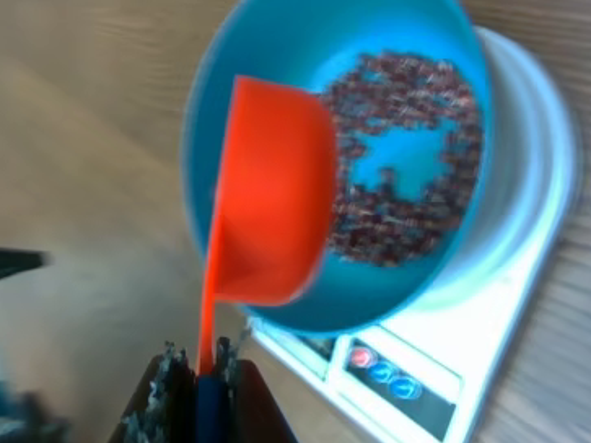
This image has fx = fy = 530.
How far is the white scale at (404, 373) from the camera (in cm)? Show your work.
Real size ≈ 19.5 cm
Opposite edges: (342, 410), (570, 116)
Apparent size = √((570 − 342)² + (410 − 116)²) = 372 px
Distance = focal length × real size ÷ apparent size = 530 × 19.5 ÷ 372 = 27.8 cm
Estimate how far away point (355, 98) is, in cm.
27.9
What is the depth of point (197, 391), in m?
0.079
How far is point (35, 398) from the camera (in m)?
0.662
